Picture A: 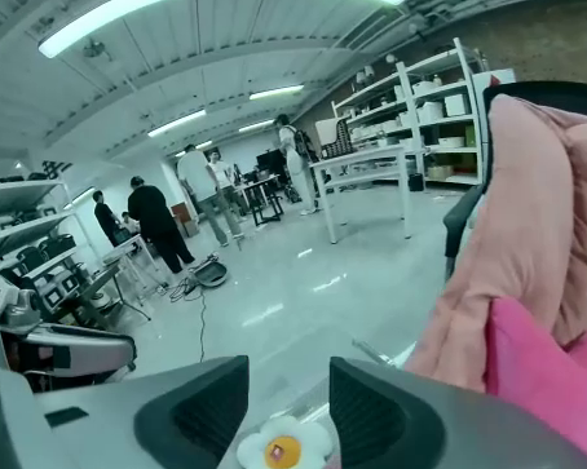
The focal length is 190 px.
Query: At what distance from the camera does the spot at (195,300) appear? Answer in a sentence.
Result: Along the camera's viewing axis, the spot at (195,300) is 1.64 metres out.
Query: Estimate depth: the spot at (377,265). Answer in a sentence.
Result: The spot at (377,265) appears at a camera distance of 1.37 metres.
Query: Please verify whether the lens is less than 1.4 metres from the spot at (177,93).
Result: no
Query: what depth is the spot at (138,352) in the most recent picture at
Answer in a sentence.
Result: Looking through the camera, the spot at (138,352) in the most recent picture is about 1.12 metres away.
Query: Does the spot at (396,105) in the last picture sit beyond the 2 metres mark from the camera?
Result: yes
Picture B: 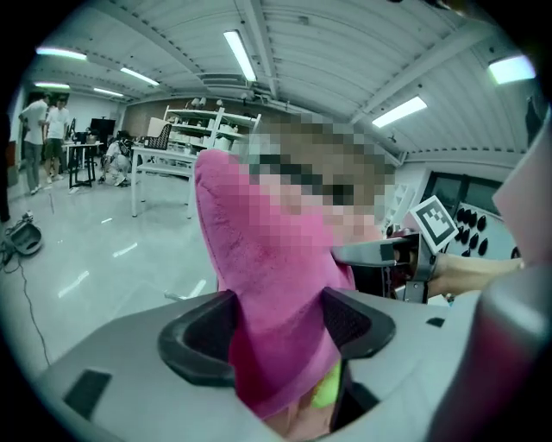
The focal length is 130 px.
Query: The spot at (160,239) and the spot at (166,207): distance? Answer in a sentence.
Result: The distance from the spot at (160,239) to the spot at (166,207) is 0.80 metres.
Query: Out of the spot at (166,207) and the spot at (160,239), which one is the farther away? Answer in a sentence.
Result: Between the spot at (166,207) and the spot at (160,239), the one lying at greater depth is the spot at (166,207).
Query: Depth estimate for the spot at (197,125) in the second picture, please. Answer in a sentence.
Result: From where the picture was taken, the spot at (197,125) in the second picture is about 2.49 metres away.
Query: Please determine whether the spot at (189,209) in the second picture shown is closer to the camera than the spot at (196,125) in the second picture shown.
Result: yes
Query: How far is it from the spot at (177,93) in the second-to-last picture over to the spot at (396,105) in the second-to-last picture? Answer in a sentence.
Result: In the real scene, the spot at (177,93) in the second-to-last picture and the spot at (396,105) in the second-to-last picture are separated by 3.69 metres, point to point.
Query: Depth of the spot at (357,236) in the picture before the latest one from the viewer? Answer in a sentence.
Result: Seen from the camera, the spot at (357,236) in the picture before the latest one lies at a depth of 1.93 metres.
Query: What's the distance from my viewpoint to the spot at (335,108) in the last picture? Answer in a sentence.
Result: In camera coordinates, the spot at (335,108) in the last picture has a depth of 2.23 metres.
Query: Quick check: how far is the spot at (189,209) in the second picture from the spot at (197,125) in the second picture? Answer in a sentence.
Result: The spot at (189,209) in the second picture and the spot at (197,125) in the second picture are 2.59 metres apart.
